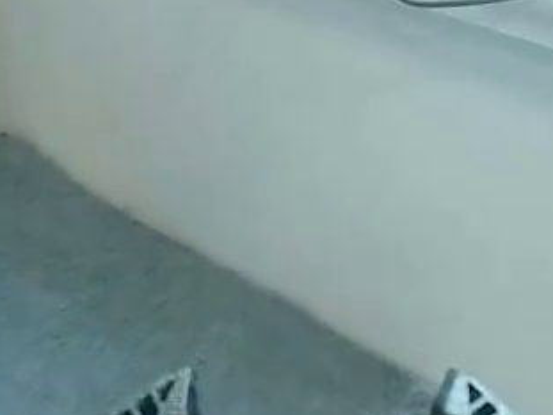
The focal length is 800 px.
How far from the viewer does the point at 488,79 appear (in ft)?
1.45

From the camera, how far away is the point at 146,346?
53.0 cm

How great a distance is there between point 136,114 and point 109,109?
0.103ft

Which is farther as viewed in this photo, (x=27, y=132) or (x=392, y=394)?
(x=27, y=132)

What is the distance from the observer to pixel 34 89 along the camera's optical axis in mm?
697

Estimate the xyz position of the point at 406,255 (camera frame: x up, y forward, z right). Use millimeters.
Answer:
(-31, 515, 83)

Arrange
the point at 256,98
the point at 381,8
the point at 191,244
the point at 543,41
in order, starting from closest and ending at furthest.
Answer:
the point at 543,41 < the point at 381,8 < the point at 256,98 < the point at 191,244

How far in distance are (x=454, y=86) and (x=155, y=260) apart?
0.28 meters

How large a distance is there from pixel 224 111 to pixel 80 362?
19.9cm

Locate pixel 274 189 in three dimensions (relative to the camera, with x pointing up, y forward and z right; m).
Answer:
(0.013, 0.566, -0.001)

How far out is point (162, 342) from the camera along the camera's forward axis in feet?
1.76

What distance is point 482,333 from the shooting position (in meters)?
0.50

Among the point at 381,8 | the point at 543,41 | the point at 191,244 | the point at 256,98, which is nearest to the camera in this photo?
the point at 543,41

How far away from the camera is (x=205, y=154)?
23.46 inches

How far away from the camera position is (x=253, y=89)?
0.55 m

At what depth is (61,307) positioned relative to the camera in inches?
21.79

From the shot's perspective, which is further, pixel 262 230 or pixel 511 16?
pixel 262 230

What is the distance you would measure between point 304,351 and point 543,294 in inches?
6.54

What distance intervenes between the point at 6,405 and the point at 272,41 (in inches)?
10.95

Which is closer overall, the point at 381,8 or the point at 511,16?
the point at 511,16

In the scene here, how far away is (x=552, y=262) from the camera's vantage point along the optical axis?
0.46 meters

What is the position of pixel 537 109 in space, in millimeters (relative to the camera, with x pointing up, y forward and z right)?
(52, 432, 139)

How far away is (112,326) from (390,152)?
221mm
